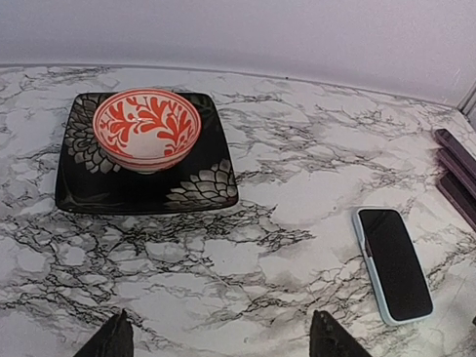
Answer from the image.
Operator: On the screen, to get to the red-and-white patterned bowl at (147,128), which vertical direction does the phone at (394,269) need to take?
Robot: up
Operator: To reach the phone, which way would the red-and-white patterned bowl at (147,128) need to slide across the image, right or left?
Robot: right
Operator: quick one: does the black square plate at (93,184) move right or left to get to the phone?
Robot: right
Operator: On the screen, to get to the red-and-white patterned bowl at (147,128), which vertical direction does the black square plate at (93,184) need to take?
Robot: up
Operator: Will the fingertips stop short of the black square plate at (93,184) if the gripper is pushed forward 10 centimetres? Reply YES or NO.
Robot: YES
